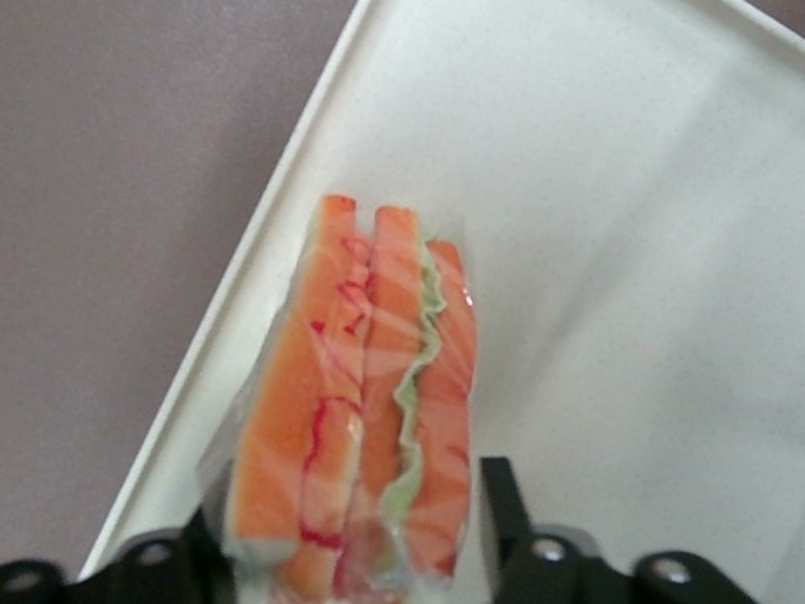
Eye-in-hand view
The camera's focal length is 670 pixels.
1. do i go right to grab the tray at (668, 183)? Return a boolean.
True
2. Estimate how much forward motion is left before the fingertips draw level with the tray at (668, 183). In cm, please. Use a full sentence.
Moving straight along its axis, the tool tip reaches the level of the tray at (668, 183) after 6.6 cm.
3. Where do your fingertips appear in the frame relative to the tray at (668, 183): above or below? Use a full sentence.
The fingertips appear below the tray at (668, 183) in the frame.
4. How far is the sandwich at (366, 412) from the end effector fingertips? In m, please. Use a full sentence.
From the end effector fingertips to the sandwich at (366, 412) it is 0.029 m.
